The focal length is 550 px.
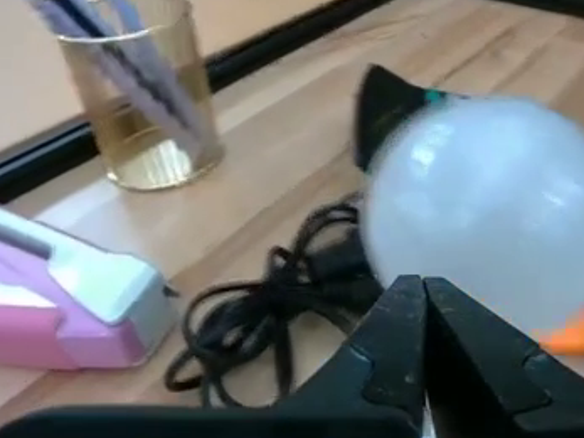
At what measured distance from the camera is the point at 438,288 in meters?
0.095

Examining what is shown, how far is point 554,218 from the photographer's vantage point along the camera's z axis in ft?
0.350

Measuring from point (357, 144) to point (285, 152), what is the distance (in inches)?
3.34

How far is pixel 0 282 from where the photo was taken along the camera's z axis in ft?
0.854

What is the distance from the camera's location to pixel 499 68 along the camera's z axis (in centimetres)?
43.5

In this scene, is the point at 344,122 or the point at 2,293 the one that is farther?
the point at 344,122

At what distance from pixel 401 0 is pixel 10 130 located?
1.298 ft

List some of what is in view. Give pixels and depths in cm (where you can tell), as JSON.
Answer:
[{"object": "black cord", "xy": [266, 302]}, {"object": "frosted globe", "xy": [495, 218], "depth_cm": 10.8}]

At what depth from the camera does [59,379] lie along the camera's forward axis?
0.251m

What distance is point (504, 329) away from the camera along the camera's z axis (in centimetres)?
7.6

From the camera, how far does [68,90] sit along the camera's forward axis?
481mm

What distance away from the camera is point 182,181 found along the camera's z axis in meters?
0.355

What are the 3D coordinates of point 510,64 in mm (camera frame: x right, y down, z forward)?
(185, -130, 439)

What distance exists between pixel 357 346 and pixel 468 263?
0.154 feet

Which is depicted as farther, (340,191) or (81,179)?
(81,179)

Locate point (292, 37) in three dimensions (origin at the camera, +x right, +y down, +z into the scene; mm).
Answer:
(1, -164, 493)

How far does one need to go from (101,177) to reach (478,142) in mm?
302

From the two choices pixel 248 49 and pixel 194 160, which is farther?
pixel 248 49
